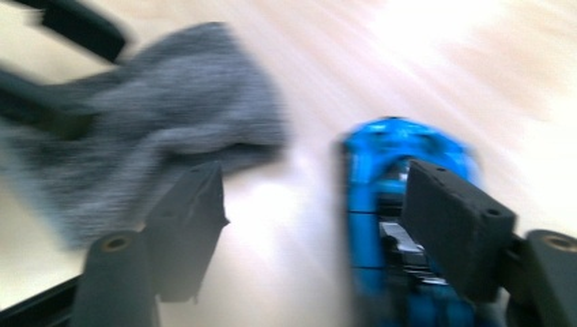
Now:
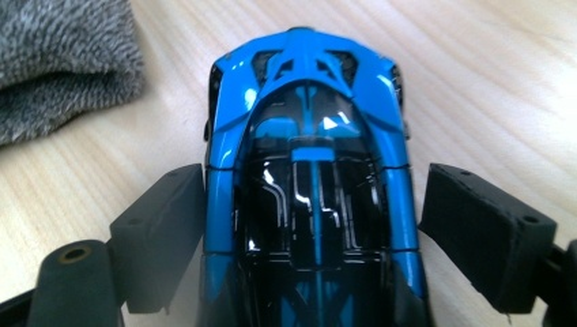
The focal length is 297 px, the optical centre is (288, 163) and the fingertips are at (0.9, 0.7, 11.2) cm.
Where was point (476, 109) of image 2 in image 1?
[514, 178]
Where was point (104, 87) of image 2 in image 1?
[261, 153]
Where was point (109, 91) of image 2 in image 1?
[264, 155]
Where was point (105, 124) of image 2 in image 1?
[259, 176]
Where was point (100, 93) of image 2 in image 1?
[258, 156]
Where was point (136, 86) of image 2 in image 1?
[282, 152]
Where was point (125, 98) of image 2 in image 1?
[272, 159]
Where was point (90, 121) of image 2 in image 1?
[248, 173]
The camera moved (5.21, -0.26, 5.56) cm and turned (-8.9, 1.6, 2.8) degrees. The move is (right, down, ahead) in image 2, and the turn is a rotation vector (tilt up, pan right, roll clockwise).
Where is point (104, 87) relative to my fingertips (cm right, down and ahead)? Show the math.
In image 1: (261, 153)
Lens distortion: small
With the camera's turn undone = (261, 153) rotated by (8.9, -1.6, -2.8) degrees = (250, 108)
Disparity in x = 250 - 104 = 146 px
Pixels from centre = 250 - 288 = -38 px
Depth = (focal length * move right - pixels from centre * move ahead) / disparity = (297 * 5.21 - (-38) * 5.56) / 146 = (1547.37 - (-211.28)) / 146 = 1758.65 / 146 = 12.0 cm
Right of the camera = (x - centre x) * depth / focal length = (104 - 288) * 12.0 / 297 = -7.4 cm
Down from the camera = (y - centre y) * depth / focal length = (87 - 163) * 12.0 / 297 = -3.1 cm
From the fingertips = (right, down, depth) - fingertips = (-7.4, -3.1, 12.0) - (0.9, 0.7, 11.2) = (-8.3, -3.8, 0.8) cm
Between the fingers? no
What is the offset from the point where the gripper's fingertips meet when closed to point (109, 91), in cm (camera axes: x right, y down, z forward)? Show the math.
In image 1: (264, 155)
Lens distortion: small
With the camera's turn undone = (264, 155) rotated by (8.9, -1.6, -2.8) degrees = (254, 110)
Disparity in x = 254 - 109 = 145 px
Pixels from centre = 254 - 288 = -34 px
Depth = (focal length * move right - pixels from centre * move ahead) / disparity = (297 * 5.21 - (-34) * 5.56) / 145 = (1547.37 - (-189.04)) / 145 = 1736.41 / 145 = 12.0 cm
Right of the camera = (x - centre x) * depth / focal length = (109 - 288) * 12.0 / 297 = -7.2 cm
Down from the camera = (y - centre y) * depth / focal length = (91 - 163) * 12.0 / 297 = -2.9 cm
From the fingertips = (right, down, depth) - fingertips = (-7.2, -2.9, 12.0) - (0.9, 0.7, 11.2) = (-8.1, -3.6, 0.8) cm
Between the fingers? no
